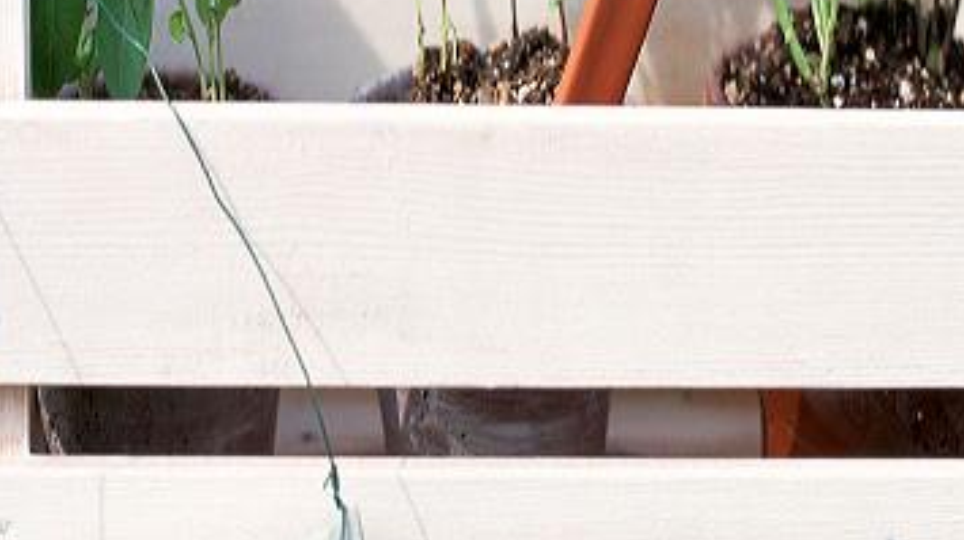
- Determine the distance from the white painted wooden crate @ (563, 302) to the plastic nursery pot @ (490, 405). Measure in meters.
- around 0.10 m
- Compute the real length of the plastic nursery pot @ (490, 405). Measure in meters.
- around 0.12 m
